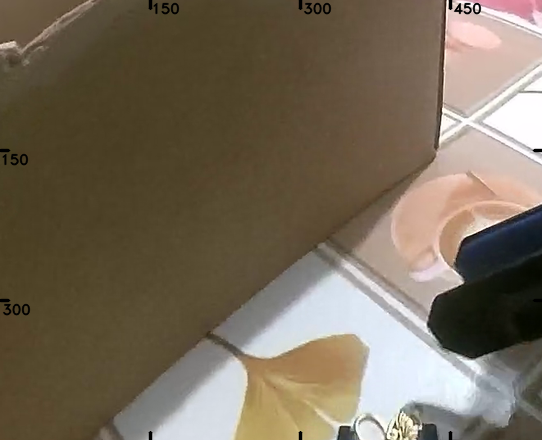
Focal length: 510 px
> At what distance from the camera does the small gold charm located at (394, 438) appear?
Estimated at 11.8 cm.
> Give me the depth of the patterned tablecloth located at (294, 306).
15.9 cm or so.
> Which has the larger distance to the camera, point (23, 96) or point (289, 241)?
Point (289, 241) is more distant.
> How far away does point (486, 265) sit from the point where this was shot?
It's 12.8 cm away.
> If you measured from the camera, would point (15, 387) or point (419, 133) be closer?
point (15, 387)
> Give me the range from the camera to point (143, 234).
Roughly 12.3 cm.
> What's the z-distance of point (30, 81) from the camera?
It's 8.6 cm away.
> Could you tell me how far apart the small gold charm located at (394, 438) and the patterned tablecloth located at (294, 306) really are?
5.5 cm
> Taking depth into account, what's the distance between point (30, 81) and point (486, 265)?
They're about 12.0 cm apart.
